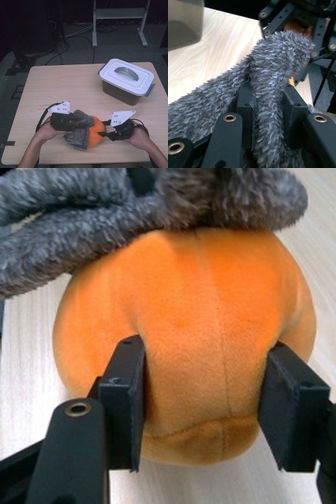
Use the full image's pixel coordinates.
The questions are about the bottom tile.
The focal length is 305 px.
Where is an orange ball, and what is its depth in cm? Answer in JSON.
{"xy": [201, 294], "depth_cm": 8.5}
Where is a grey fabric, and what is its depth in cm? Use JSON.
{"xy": [118, 202], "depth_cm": 11.3}
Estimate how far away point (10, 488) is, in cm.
6.0
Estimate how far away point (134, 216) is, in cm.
11.1
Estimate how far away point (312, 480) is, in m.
0.17
